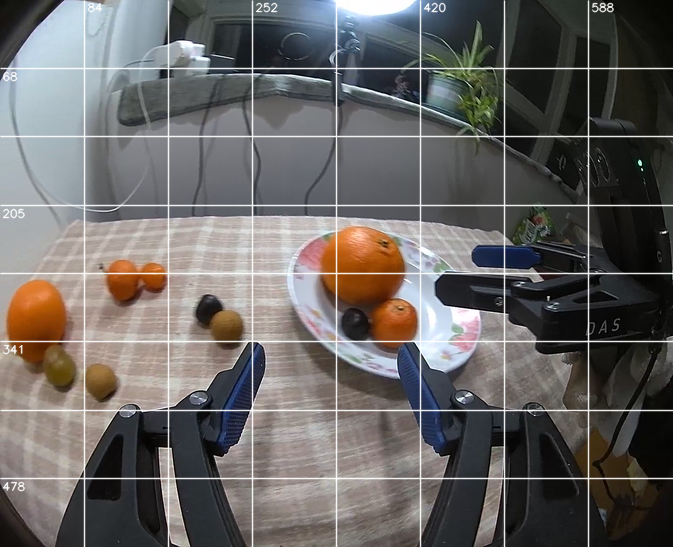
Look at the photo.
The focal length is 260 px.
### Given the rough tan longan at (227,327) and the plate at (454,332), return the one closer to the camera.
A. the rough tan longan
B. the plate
A

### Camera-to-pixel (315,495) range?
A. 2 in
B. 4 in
B

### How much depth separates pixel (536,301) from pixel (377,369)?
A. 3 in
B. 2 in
A

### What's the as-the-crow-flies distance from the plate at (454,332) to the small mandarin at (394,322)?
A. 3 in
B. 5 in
A

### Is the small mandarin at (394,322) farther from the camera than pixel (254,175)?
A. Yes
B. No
B

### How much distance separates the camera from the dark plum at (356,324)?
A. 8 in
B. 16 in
A

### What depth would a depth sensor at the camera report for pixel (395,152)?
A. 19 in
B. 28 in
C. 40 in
A

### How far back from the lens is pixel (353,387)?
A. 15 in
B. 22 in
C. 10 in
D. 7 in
D

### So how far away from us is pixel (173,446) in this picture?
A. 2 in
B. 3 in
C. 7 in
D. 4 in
A

